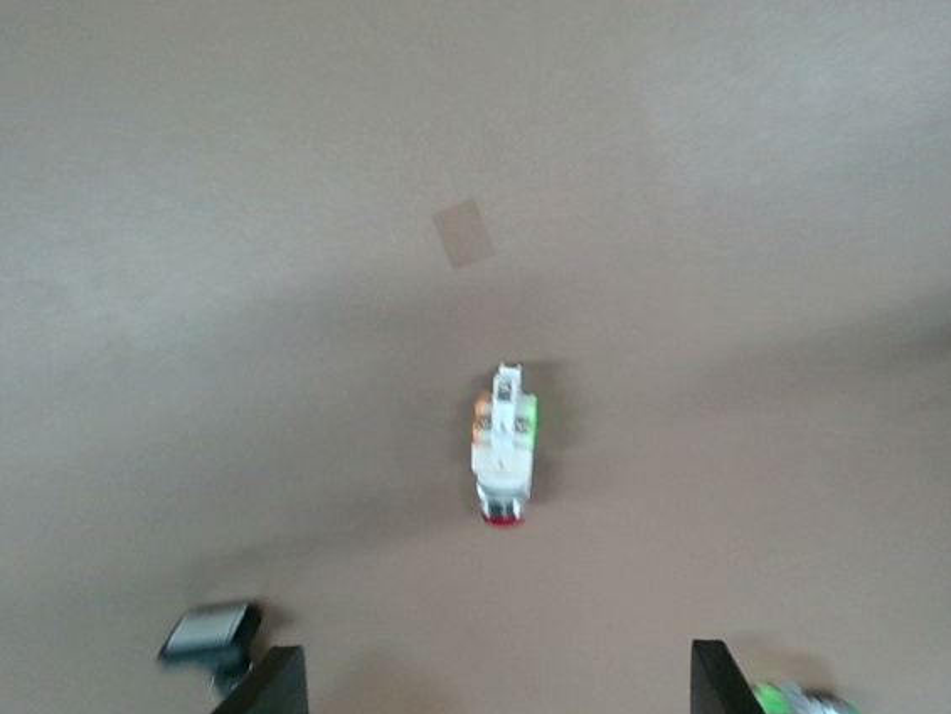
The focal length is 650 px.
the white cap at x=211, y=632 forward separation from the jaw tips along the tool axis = 21.2 cm
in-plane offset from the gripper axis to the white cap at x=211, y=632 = 18.7 cm to the left and 8.8 cm down
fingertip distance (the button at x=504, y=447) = 17.2 cm
